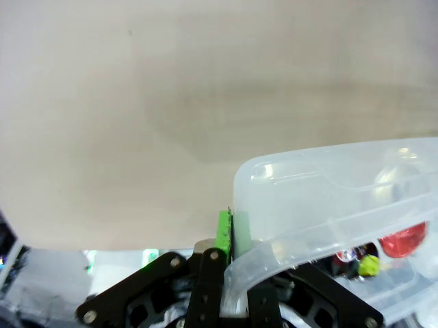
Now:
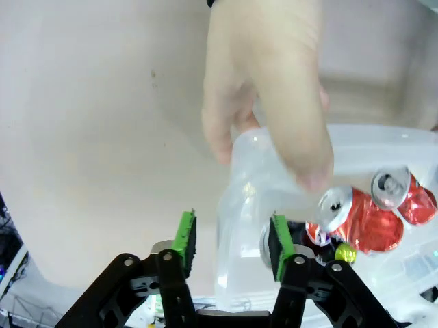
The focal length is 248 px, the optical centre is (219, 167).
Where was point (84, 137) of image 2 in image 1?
[43, 42]
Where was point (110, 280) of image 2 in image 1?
on the gripper
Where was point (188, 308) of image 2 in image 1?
on the gripper
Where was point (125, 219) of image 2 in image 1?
[91, 139]
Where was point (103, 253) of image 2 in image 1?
[73, 194]
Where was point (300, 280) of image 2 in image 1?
on the gripper
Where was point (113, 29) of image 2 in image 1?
out of view
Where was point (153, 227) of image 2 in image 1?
[125, 147]
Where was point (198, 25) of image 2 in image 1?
out of view
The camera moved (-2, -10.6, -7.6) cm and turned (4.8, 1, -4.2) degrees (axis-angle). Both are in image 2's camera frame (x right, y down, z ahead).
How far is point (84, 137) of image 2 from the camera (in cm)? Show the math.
Same point in image 1: (43, 42)
Lens distortion: too large to triangulate
Estimated depth ~ 30.3 cm
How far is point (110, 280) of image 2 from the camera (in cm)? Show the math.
Same point in image 1: it moves with the camera, so can't triangulate
Estimated depth ~ 8.9 cm
